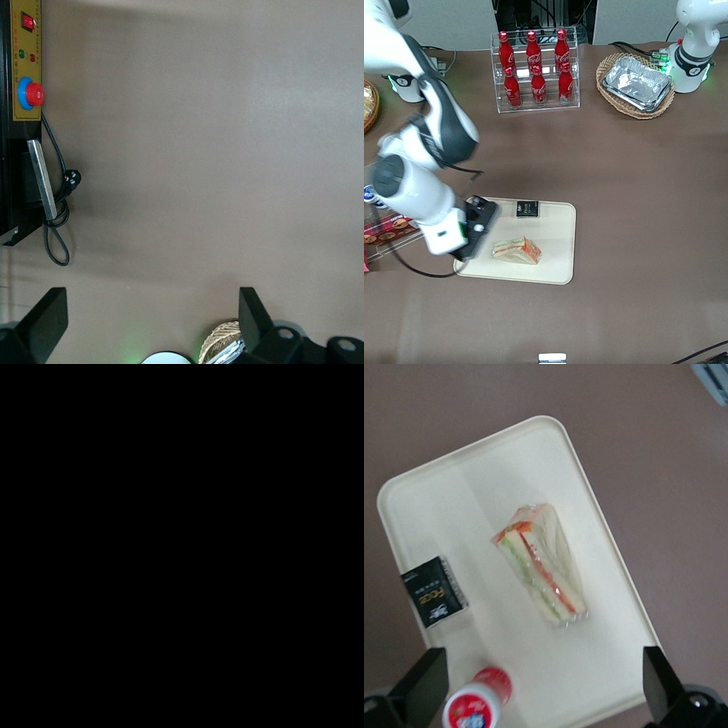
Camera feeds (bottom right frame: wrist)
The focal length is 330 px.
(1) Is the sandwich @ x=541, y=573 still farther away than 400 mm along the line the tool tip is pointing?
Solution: No
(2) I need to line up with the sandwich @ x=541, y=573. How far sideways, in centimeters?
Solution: Maybe 2.1 cm left.
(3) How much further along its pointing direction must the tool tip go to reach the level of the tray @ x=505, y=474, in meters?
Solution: Looks like 0.297 m.
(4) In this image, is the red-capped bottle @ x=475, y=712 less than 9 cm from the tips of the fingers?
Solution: No
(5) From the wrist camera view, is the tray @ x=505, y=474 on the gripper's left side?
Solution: Yes
